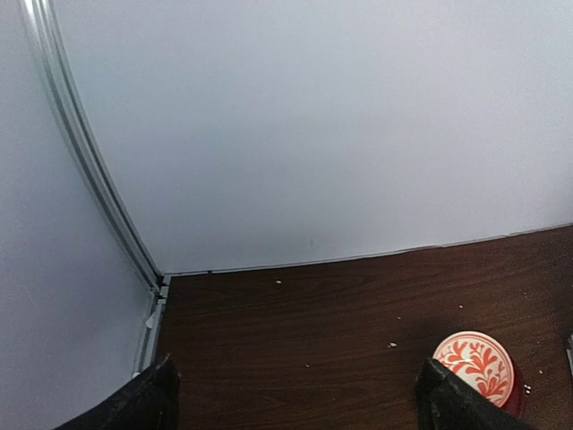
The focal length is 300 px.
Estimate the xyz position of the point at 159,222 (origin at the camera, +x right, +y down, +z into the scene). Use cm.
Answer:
(-22.4, -0.2, 46.8)

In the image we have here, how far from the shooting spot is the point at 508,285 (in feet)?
1.46

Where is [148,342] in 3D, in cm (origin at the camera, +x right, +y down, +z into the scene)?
(-24.9, 20.2, 44.5)

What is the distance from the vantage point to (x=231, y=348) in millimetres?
416

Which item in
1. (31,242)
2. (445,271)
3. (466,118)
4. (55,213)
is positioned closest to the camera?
(31,242)

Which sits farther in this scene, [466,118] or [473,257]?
[473,257]

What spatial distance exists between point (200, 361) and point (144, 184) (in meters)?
0.28

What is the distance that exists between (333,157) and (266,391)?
1.104ft

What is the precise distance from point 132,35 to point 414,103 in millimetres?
368

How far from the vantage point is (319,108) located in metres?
0.36

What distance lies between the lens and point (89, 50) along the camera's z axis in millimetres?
270

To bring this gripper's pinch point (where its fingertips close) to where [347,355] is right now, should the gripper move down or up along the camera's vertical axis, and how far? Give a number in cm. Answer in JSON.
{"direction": "down", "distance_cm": 13.3}

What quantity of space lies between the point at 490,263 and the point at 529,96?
1.019ft

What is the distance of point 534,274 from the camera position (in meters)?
0.45

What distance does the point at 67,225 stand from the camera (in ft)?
1.03

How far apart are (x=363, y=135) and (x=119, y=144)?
345 mm

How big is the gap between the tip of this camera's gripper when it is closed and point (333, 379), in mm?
321

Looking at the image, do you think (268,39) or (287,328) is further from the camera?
(287,328)

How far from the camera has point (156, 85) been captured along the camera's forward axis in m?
0.32

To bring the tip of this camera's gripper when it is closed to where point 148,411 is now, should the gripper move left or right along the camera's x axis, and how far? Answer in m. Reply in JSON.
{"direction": "left", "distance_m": 0.044}

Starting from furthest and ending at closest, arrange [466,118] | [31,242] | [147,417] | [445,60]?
[466,118], [445,60], [31,242], [147,417]

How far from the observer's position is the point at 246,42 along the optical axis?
30.0 centimetres

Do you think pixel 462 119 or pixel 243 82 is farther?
pixel 462 119

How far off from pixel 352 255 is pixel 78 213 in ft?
1.49

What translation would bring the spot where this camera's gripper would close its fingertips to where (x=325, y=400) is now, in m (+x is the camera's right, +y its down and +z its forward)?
(0.039, 0.179, 0.254)

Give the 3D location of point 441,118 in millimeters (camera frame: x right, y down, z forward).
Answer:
(210, -149, 376)

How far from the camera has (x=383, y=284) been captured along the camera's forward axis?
1.584 feet
